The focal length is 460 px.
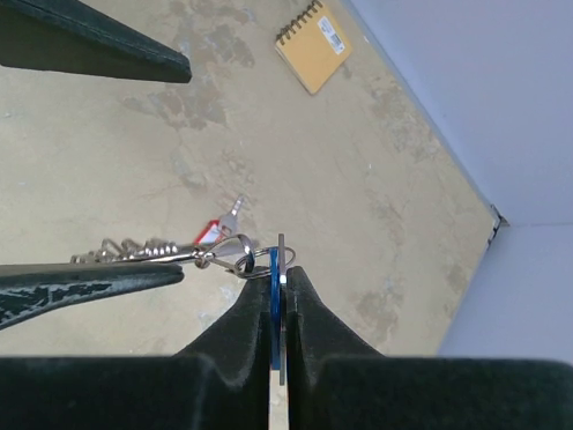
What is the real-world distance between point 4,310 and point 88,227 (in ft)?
1.174

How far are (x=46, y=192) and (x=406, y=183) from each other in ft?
1.609

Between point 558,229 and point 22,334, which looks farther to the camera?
point 558,229

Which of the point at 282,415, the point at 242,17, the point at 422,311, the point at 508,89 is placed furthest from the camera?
the point at 422,311

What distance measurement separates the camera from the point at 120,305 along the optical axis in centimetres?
45.0

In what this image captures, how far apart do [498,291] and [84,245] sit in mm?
653

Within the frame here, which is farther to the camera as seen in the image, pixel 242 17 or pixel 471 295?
pixel 471 295

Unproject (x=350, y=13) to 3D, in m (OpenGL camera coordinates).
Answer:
(0.092, 0.288, -0.654)

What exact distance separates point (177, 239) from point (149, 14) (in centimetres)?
24.2

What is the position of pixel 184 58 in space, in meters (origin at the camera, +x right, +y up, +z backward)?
(-0.032, 0.049, -0.142)

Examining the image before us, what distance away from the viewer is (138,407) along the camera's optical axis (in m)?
0.032

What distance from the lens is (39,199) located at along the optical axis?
1.363 ft

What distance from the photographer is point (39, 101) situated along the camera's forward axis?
1.382 ft

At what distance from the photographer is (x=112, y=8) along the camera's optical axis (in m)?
0.464

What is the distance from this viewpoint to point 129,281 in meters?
0.128

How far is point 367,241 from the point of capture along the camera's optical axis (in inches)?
25.29

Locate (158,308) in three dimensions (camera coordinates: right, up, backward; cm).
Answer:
(-13.4, -9.7, -47.1)

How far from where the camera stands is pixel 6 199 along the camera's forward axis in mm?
401

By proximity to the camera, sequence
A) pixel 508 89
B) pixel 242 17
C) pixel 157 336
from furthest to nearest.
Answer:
1. pixel 508 89
2. pixel 242 17
3. pixel 157 336

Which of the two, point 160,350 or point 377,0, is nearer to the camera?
point 160,350

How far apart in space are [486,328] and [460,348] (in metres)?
0.053

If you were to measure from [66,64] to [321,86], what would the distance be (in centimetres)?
49.5

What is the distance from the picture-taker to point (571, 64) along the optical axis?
1.876ft
